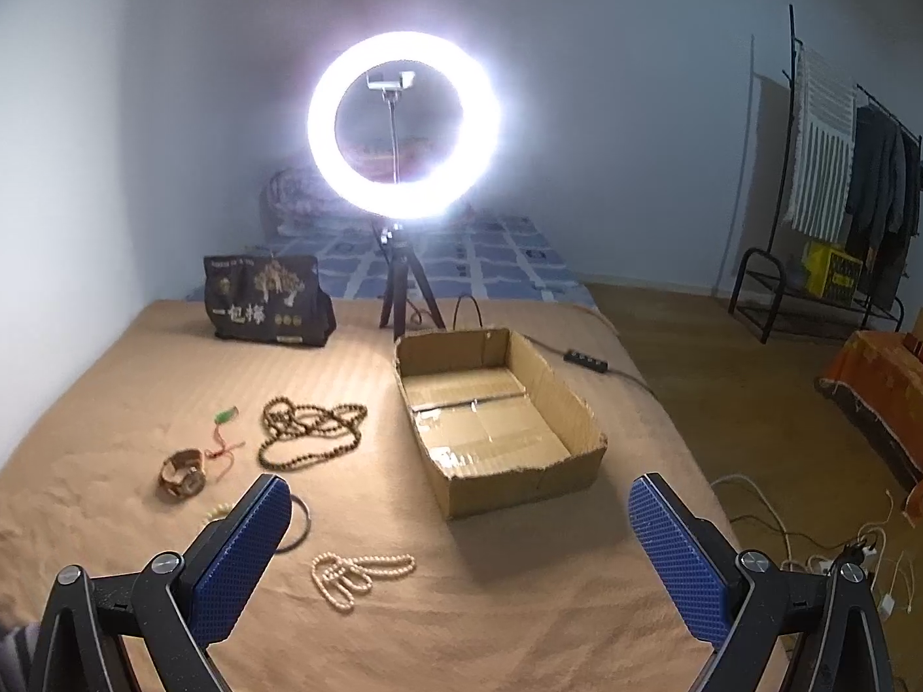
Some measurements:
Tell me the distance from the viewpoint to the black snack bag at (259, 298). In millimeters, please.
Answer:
About 600 millimeters
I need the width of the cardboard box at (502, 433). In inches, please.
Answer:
About 7 inches
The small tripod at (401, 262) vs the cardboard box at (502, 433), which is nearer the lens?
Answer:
The cardboard box
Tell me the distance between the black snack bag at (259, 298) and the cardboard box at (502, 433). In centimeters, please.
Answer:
About 45 centimeters
